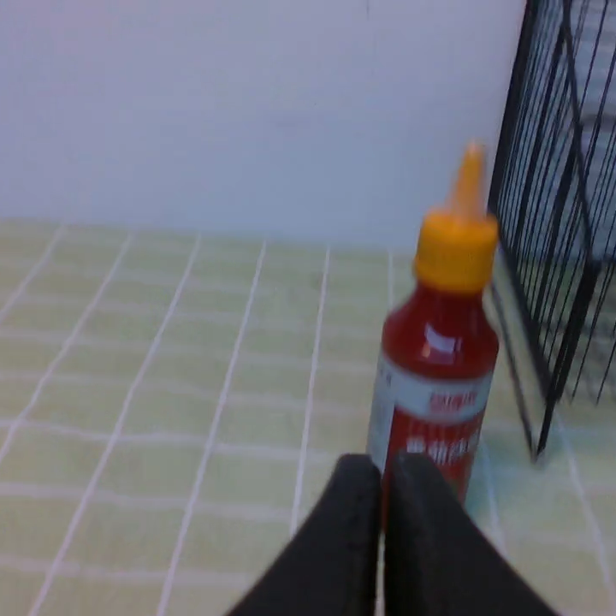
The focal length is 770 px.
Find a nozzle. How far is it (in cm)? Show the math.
Position in the image: (465, 199)
Edges: (467, 148), (467, 220)
Apparent size = 220 - 148 = 72 px
Actual size ≈ 2.8 cm
Distance from the camera = focal length * actual size / apparent size = 770 * 2.8 / 72 = 29.9 cm
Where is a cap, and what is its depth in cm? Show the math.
Position in the image: (458, 236)
Edges: (449, 291), (473, 143)
Apparent size = sqrt((473 - 449)^2 + (291 - 143)^2) = 150 px
Actual size ≈ 5.9 cm
Distance from the camera = focal length * actual size / apparent size = 770 * 5.9 / 150 = 30.3 cm
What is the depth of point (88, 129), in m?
0.54
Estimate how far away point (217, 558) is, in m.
0.34
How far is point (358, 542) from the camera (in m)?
0.09
